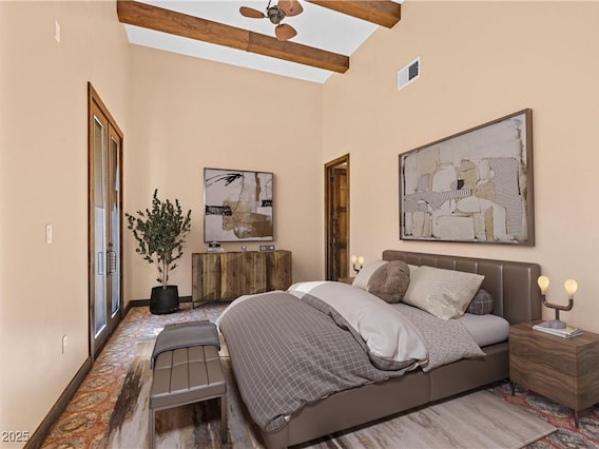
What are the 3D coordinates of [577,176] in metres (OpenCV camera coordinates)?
(1.99, -0.34, 2.17)

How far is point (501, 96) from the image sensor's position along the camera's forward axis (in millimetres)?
2677

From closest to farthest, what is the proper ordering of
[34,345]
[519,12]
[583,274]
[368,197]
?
[34,345] < [583,274] < [519,12] < [368,197]

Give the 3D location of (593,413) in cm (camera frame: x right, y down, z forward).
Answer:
(190, 122, 196)

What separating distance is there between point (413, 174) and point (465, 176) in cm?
73

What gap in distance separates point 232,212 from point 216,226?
1.12 feet

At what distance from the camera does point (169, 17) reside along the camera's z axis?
3.99m

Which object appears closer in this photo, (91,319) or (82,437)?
(82,437)

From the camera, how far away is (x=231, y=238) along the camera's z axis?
17.0 ft

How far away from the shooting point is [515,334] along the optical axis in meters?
2.13

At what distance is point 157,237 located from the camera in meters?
4.33

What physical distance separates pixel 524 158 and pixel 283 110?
13.5 feet

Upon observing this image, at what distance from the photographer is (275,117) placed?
559cm

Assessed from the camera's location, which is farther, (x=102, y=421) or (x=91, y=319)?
(x=91, y=319)

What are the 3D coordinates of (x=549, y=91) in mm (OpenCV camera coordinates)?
(1918, -1021, 2328)

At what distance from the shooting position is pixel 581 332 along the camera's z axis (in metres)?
1.99

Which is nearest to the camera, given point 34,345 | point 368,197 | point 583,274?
point 34,345

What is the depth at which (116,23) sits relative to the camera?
151 inches

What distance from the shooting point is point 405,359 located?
6.26 feet

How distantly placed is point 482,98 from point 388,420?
9.21 feet

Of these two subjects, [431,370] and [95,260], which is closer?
[431,370]

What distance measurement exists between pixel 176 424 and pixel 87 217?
182 centimetres

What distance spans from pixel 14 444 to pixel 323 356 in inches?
62.4
